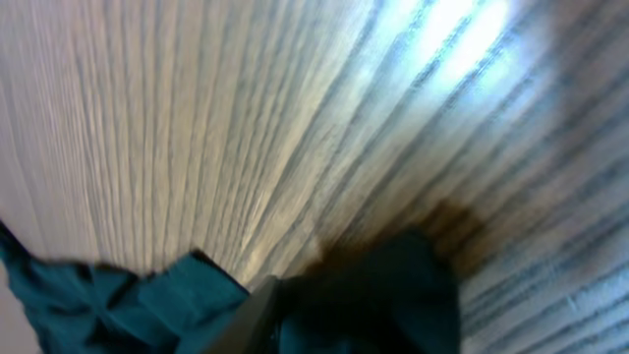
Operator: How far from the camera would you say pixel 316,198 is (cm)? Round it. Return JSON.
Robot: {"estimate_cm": 10}
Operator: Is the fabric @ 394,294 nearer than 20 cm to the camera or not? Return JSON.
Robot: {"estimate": true}
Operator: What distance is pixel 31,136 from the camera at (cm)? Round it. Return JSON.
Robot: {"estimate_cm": 22}
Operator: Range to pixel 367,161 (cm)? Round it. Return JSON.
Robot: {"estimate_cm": 9}
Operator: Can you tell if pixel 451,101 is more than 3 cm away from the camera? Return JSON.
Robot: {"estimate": true}
